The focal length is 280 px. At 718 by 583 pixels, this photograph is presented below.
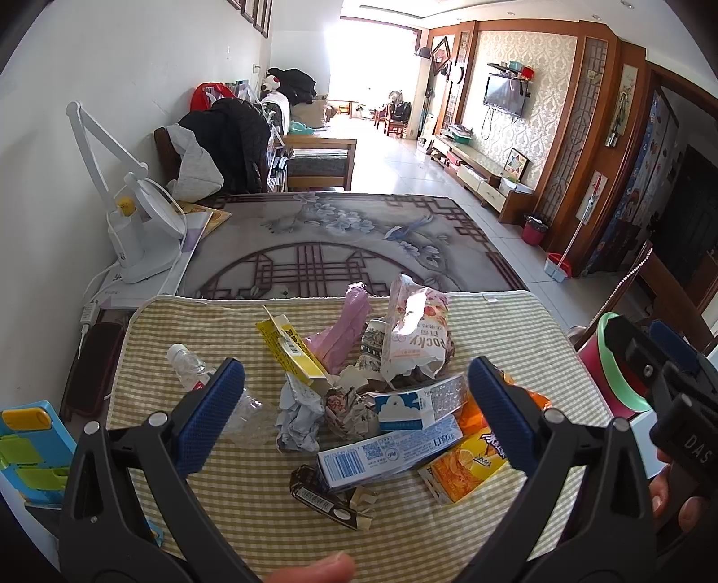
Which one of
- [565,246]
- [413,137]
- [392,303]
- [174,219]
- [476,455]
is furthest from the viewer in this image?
[413,137]

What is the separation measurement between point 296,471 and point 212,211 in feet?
1.91

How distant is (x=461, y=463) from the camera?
0.23 metres

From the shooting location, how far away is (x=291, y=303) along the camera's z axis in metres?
0.42

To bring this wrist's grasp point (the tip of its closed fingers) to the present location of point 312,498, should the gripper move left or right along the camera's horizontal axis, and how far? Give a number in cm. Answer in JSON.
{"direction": "left", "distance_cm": 4.1}

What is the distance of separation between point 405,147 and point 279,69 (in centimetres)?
229.6

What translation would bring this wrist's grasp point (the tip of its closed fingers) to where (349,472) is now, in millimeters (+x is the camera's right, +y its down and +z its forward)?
(-6, 131, 69)

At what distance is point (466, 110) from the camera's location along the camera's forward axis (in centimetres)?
323.5

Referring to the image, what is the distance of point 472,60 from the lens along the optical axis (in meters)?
2.75

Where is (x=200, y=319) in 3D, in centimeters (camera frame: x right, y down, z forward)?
(-23.8, 5.8, 36.9)

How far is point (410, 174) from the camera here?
10.048 ft

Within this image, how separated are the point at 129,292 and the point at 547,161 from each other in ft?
9.92

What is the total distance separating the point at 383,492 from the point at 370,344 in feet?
0.58

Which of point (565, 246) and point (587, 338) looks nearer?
point (587, 338)

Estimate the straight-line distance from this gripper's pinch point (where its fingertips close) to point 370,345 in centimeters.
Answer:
19.1

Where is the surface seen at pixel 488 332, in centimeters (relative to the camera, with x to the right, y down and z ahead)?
(22.0, 8.4, 41.9)

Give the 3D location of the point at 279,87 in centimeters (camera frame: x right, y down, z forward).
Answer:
(-88.0, -220.1, 247.8)

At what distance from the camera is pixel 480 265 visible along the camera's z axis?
1.847ft

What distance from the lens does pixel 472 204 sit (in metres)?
2.67

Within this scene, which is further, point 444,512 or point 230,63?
point 230,63

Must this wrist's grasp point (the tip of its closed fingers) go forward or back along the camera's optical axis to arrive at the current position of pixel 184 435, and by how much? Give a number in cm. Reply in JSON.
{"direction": "back", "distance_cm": 7.1}

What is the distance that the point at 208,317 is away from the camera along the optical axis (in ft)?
1.23

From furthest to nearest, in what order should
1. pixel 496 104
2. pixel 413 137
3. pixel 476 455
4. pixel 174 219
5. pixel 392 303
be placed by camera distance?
1. pixel 413 137
2. pixel 496 104
3. pixel 174 219
4. pixel 392 303
5. pixel 476 455

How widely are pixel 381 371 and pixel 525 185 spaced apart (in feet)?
9.86

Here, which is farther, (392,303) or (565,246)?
(565,246)

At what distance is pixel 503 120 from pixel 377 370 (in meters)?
3.53

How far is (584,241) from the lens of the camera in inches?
69.16
